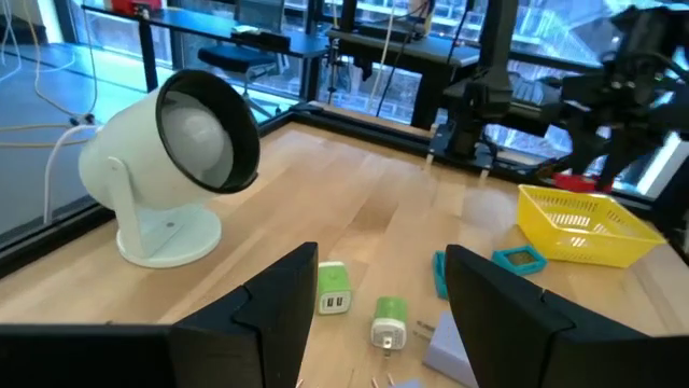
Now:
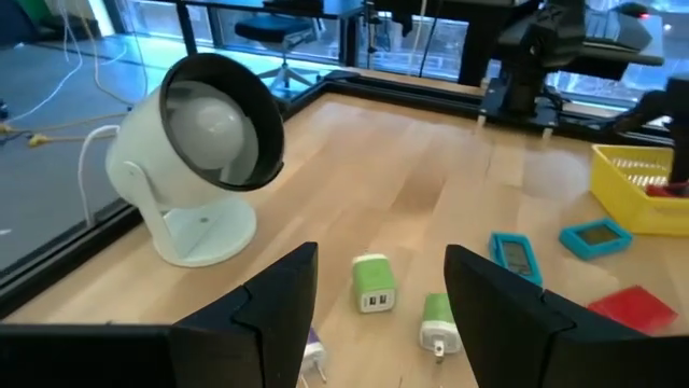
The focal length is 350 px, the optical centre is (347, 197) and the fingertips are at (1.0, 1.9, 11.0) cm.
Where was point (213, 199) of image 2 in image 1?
[189, 201]
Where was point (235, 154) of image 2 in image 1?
[213, 162]
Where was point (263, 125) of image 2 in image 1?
[239, 139]
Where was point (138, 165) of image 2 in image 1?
[122, 161]
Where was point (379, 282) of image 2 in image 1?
[337, 285]
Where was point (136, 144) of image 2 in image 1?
[121, 142]
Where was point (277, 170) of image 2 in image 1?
[251, 179]
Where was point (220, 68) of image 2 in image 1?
[208, 84]
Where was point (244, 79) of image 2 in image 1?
[229, 96]
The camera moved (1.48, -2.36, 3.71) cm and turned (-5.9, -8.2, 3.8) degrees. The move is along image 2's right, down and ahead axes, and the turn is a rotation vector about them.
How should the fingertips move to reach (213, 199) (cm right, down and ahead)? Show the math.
In image 1: (189, 201)
Lens distortion: small
Corrected for the turn = (189, 201) rotated by (5.9, 8.2, -3.8) degrees = (245, 174)
Shift in x = 245 - 213 = 32 px
Pixels from centre = 245 - 347 = -102 px
Depth = (focal length * move right - pixels from centre * move ahead) / shift = (350 * 1.48 - (-102) * 3.71) / 32 = (518 - (-378.42)) / 32 = 896.42 / 32 = 28.0 cm
Right of the camera = (x - centre x) * depth / focal length = (213 - 347) * 28.0 / 350 = -10.7 cm
Down from the camera = (y - centre y) * depth / focal length = (199 - 197) * 28.0 / 350 = 0.2 cm
Offset = (right, down, depth) - fingertips = (-10.7, 0.2, 28.0) - (1.0, 1.9, 11.0) = (-11.7, -1.7, 17.0) cm
If I closed now, would that point be between the fingertips? no
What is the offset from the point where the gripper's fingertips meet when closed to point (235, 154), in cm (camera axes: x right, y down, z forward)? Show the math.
In image 1: (213, 162)
Lens distortion: small
Corrected for the turn = (213, 162) rotated by (5.9, 8.2, -3.8) degrees = (263, 135)
Shift in x = 263 - 235 = 28 px
Pixels from centre = 263 - 347 = -84 px
Depth = (focal length * move right - pixels from centre * move ahead) / shift = (350 * 1.48 - (-84) * 3.71) / 28 = (518 - (-311.64)) / 28 = 829.64 / 28 = 29.6 cm
Right of the camera = (x - centre x) * depth / focal length = (235 - 347) * 29.6 / 350 = -9.5 cm
Down from the camera = (y - centre y) * depth / focal length = (154 - 197) * 29.6 / 350 = -3.6 cm
Offset = (right, down, depth) - fingertips = (-9.5, -3.6, 29.6) - (1.0, 1.9, 11.0) = (-10.5, -5.5, 18.6) cm
If I closed now, would that point be between the fingertips? no
